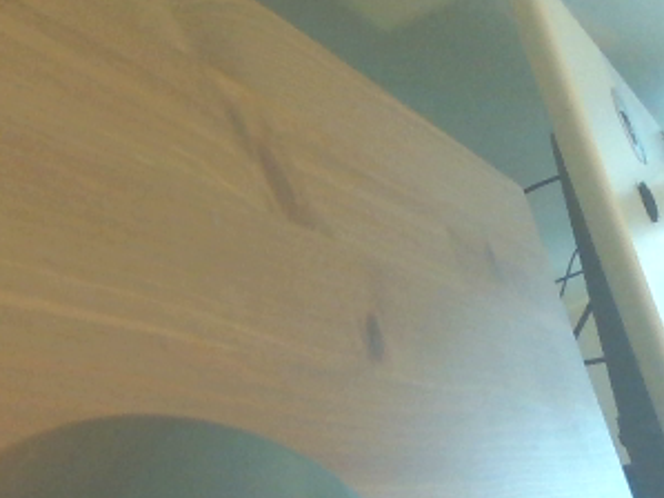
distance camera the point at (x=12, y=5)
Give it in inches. 10.7in from the camera.
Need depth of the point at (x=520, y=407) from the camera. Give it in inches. The camera is 20.8in from the point at (x=520, y=407).
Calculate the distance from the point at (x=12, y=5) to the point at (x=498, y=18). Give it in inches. About 31.6in apart.
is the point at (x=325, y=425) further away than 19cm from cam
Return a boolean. true
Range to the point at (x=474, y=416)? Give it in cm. I'd say 46.6cm.
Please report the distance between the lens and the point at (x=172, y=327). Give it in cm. Estimated at 28.6cm.
